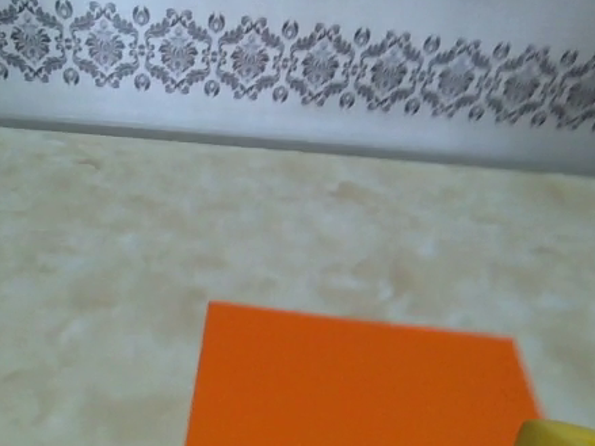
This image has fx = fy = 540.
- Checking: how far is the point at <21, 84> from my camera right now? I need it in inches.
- Depth: 17.3 in.
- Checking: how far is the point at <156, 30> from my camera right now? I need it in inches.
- Depth: 16.8 in.
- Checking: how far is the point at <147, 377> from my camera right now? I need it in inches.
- Depth: 11.1 in.
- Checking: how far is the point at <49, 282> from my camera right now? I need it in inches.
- Depth: 12.6 in.
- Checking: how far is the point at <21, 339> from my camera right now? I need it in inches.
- Depth: 11.2 in.
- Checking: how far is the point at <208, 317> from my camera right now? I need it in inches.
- Depth: 12.7 in.
